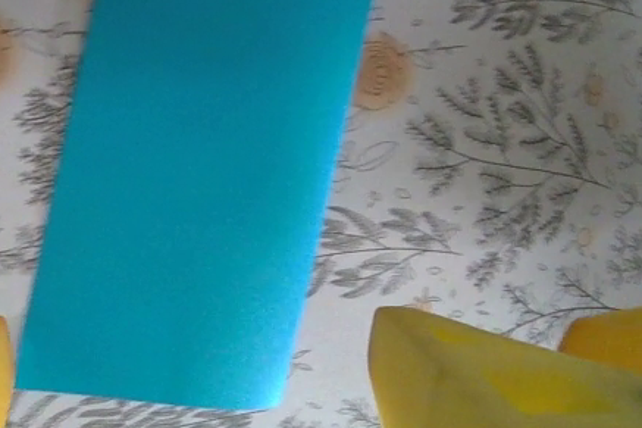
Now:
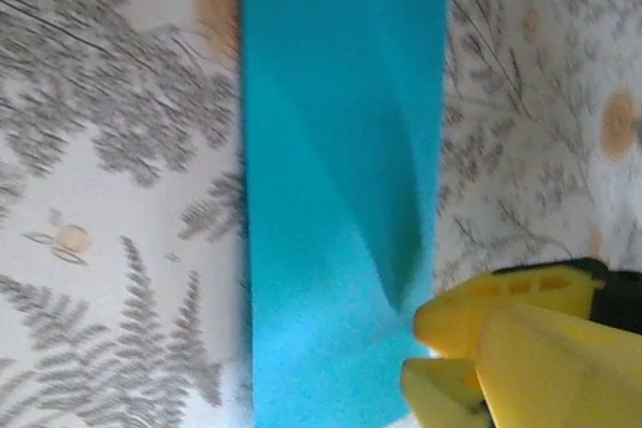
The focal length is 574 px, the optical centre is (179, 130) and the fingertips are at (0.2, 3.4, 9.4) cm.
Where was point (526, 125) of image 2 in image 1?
[592, 191]
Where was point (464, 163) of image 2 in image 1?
[516, 231]
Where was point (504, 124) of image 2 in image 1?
[564, 190]
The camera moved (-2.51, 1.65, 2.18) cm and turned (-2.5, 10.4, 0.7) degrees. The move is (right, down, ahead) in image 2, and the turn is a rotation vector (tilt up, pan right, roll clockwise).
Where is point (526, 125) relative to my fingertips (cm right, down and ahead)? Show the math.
Match in image 1: (592, 191)
Lens distortion: small
Corrected for the turn = (592, 191) rotated by (2.5, -10.4, -0.7) degrees = (450, 157)
Shift in x = 450 − 526 = -76 px
Pixels from centre = 450 − 179 = 271 px
Depth = (focal length × move right − pixels from centre × move ahead) ÷ shift = (574 × (-2.51) − 271 × 2.18) ÷ (-76) = (-1440.74 − 590.78) ÷ (-76) = -2031.52 ÷ (-76) = 26.7 cm
Right of the camera ≈ 16.3 cm
Down from the camera ≈ -0.2 cm
Offset = (right, down, depth) − fingertips = (16.3, -0.2, 26.7) − (0.2, 3.4, 9.4) = (16.1, -3.6, 17.3) cm
Between the fingers? no
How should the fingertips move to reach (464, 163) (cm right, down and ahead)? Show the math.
Match in image 1: (516, 231)
Lens distortion: small
Corrected for the turn = (516, 231) rotated by (2.5, -10.4, -0.7) degrees = (387, 195)
Shift in x = 387 − 464 = -77 px
Pixels from centre = 387 − 179 = 208 px
Depth = (focal length × move right − pixels from centre × move ahead) ÷ shift = (574 × (-2.51) − 208 × 2.18) ÷ (-77) = (-1440.74 − 453.44) ÷ (-77) = -1894.18 ÷ (-77) = 24.6 cm
Right of the camera = (x − centre x) × depth ÷ focal length = (464 − 179) × 24.6 ÷ 574 = 12.2 cm
Down from the camera = (y − centre y) × depth ÷ focal length = (163 − 130) × 24.6 ÷ 574 = 1.4 cm
Offset = (right, down, depth) − fingertips = (12.2, 1.4, 24.6) − (0.2, 3.4, 9.4) = (12.0, -2.0, 15.2) cm
Between the fingers? no
